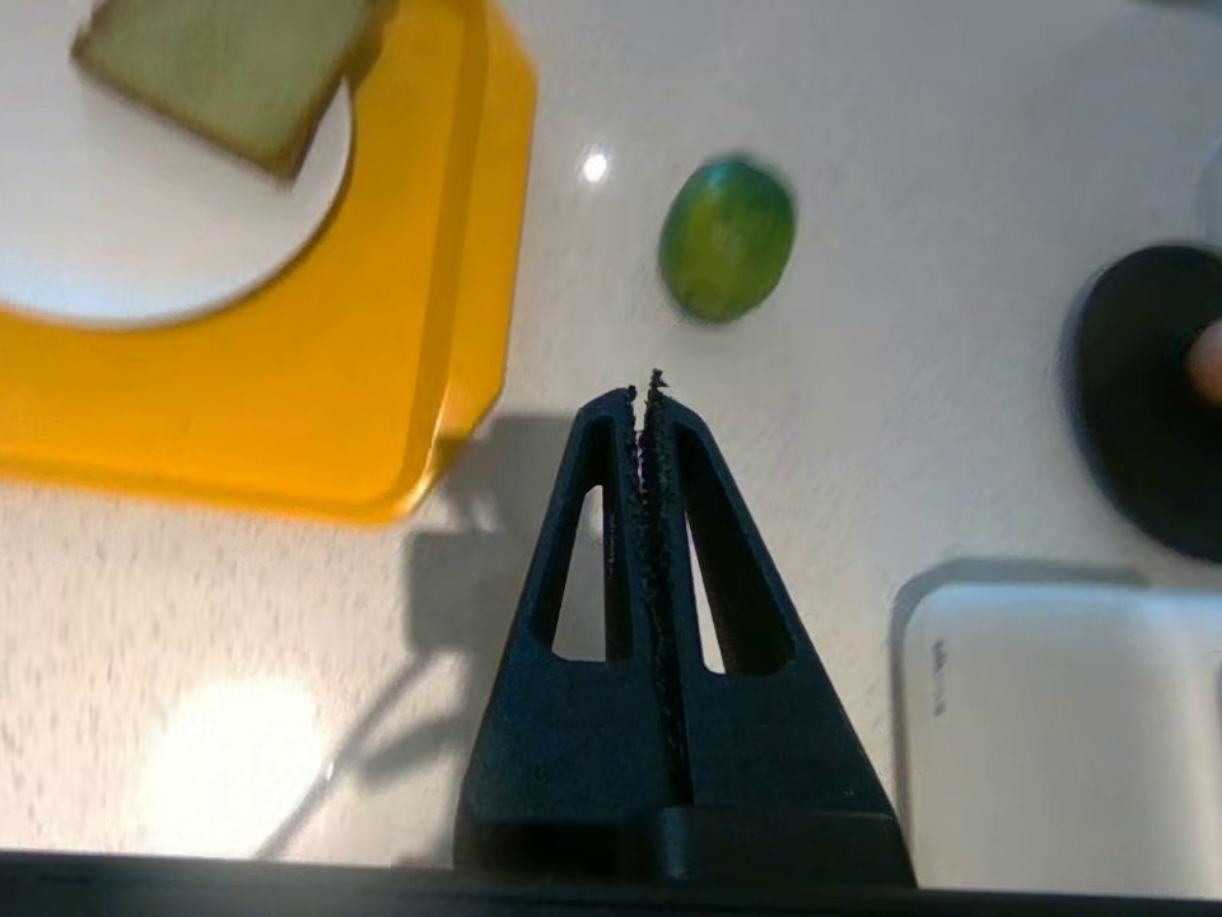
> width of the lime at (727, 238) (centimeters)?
6.0 centimeters
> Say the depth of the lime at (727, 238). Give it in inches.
14.6 inches
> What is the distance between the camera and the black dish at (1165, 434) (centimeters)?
45.5 centimeters
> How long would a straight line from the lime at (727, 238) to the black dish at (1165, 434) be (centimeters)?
29.2 centimeters
